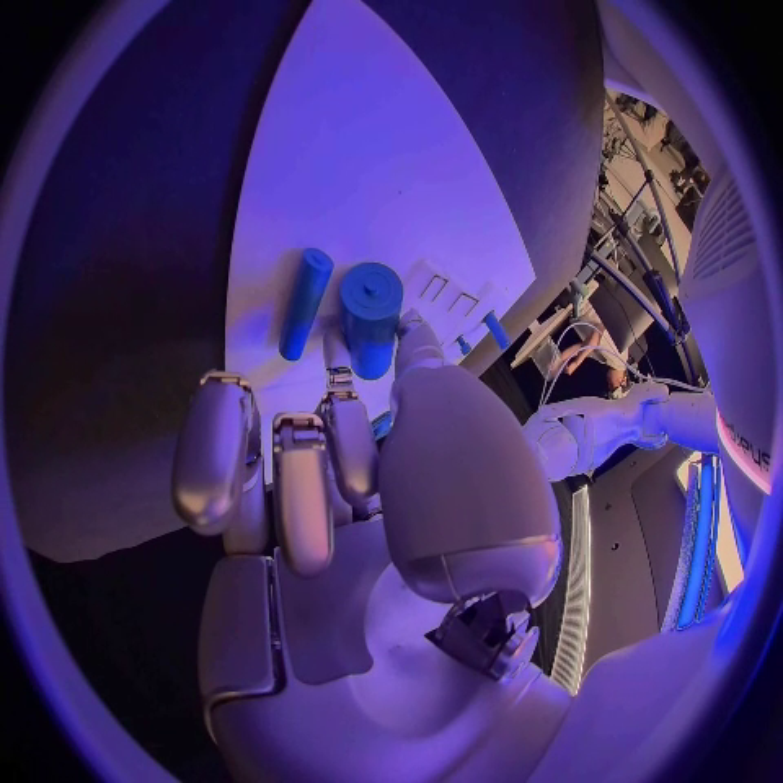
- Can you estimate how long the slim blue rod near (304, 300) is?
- ~5 cm
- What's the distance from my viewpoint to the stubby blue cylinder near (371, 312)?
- ~10 cm
